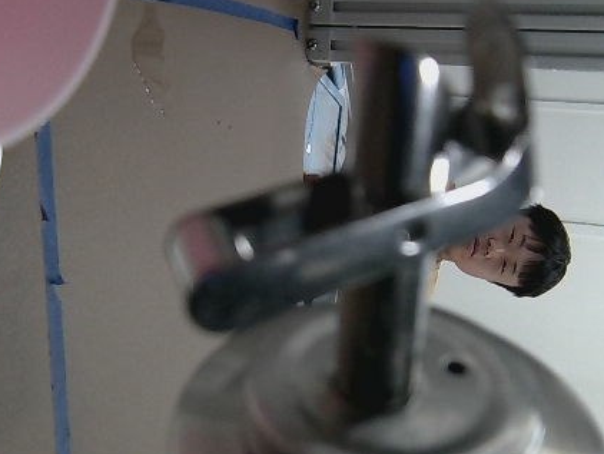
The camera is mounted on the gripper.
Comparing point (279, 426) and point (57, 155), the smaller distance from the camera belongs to point (279, 426).
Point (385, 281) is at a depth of 0.124 meters.
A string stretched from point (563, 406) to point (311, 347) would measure 0.055 meters.
